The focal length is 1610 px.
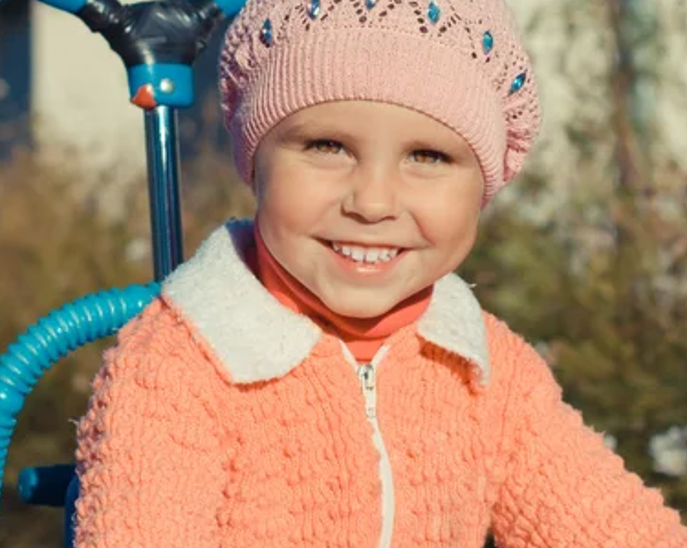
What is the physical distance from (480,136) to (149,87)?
2.12 ft

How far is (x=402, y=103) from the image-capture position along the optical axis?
2.01m

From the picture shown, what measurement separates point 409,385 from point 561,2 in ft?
11.2

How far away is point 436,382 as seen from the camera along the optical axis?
87.1 inches

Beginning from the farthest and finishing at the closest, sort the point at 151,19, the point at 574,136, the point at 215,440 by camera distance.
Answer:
the point at 574,136
the point at 151,19
the point at 215,440

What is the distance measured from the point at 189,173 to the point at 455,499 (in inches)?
186

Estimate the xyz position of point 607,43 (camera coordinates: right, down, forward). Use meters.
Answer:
(0.81, -0.71, 4.89)

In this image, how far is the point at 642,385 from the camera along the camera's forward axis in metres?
3.74

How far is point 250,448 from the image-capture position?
207cm

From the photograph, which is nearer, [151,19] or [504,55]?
[504,55]

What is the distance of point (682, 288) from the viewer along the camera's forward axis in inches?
155

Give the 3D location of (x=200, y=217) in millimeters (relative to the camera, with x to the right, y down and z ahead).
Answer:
(-487, -194, 5500)

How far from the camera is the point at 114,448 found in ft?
6.45

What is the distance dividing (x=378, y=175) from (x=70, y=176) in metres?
5.70

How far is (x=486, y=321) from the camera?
7.75 feet

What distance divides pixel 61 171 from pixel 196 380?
18.6ft

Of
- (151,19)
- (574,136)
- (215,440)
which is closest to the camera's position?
(215,440)

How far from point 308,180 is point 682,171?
2.33 m

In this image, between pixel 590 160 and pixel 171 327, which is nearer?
pixel 171 327

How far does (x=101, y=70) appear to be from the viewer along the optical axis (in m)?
15.7

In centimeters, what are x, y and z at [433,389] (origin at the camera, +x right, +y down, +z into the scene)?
(12, 16, 220)

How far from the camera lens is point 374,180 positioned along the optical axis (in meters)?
1.98

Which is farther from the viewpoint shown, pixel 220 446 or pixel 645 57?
pixel 645 57
